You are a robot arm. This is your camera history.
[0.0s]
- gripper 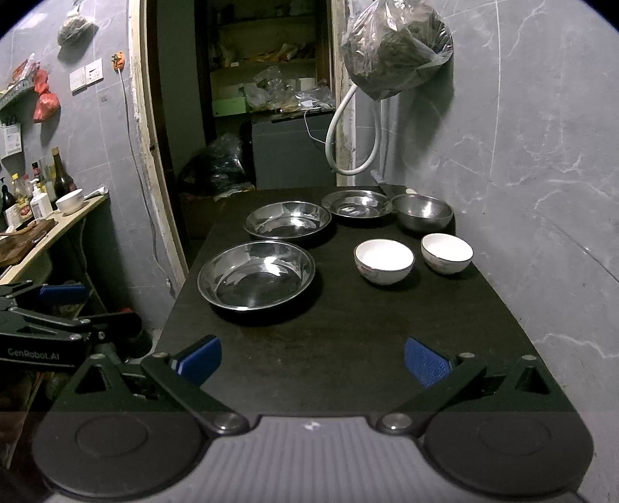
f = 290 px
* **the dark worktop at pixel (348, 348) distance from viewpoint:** 0.32 meters
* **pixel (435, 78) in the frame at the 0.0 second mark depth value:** 0.47 meters
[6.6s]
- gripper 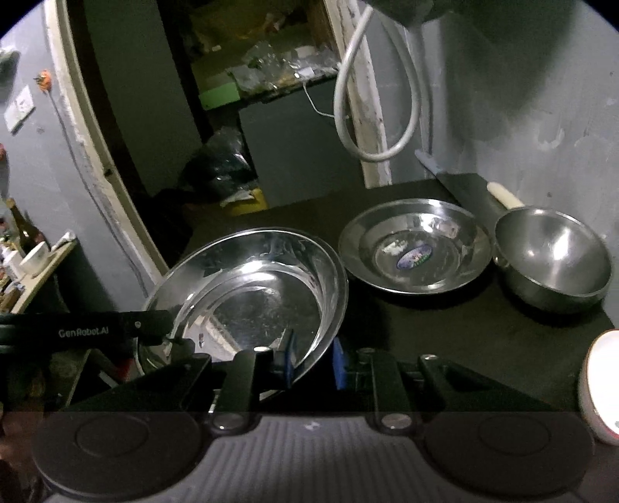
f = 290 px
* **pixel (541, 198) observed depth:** 0.25 meters
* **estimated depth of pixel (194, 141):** 1.66 meters
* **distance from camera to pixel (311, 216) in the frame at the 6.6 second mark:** 0.40 meters
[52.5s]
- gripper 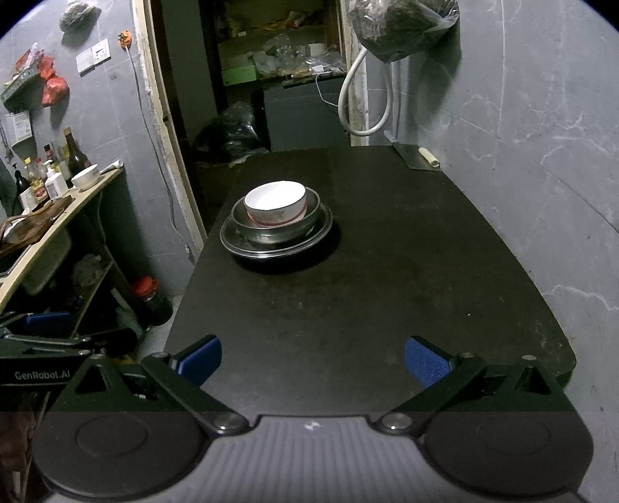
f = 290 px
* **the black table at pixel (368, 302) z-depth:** 0.33 meters
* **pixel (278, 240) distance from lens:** 0.37 meters
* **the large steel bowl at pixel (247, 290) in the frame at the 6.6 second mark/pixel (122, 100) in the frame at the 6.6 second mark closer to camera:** the large steel bowl at pixel (247, 290) in the frame at the 6.6 second mark
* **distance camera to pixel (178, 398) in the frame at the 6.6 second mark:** 0.06 meters
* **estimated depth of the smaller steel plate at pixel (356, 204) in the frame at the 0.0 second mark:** 0.65 meters
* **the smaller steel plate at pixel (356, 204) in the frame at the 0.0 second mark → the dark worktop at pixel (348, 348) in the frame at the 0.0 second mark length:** 0.41 meters
